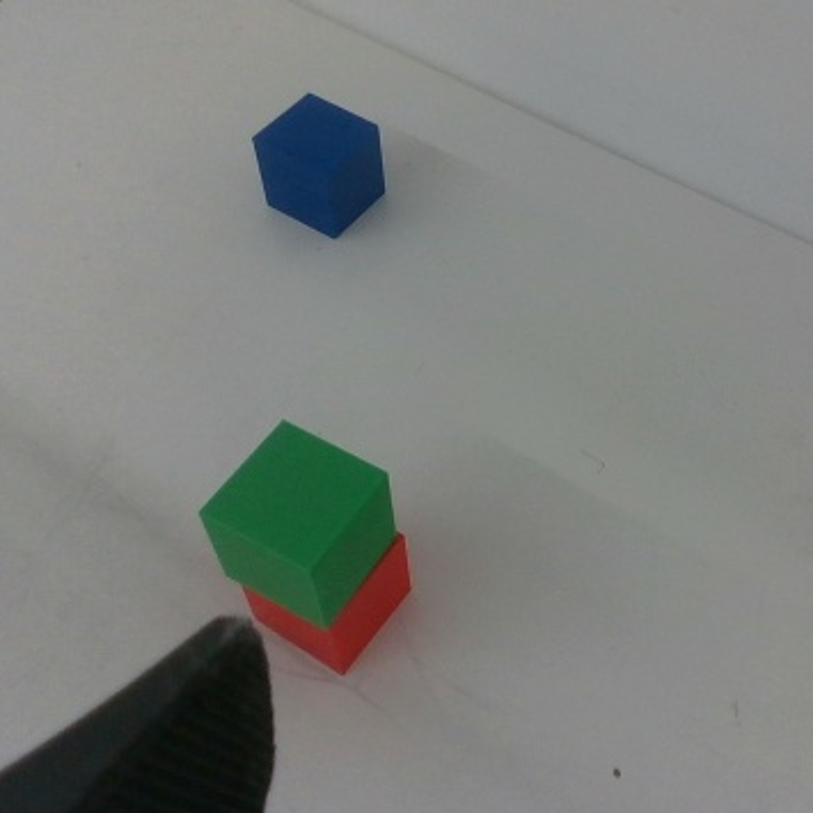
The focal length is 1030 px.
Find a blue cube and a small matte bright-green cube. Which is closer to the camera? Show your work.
Blue cube: pixel (317, 150), depth ≈ 57.7 cm
Small matte bright-green cube: pixel (296, 516), depth ≈ 38.8 cm
Depths: 38.8 < 57.7
Closer: small matte bright-green cube
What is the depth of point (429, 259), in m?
0.605
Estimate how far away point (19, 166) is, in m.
0.634
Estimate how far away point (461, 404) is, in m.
0.545
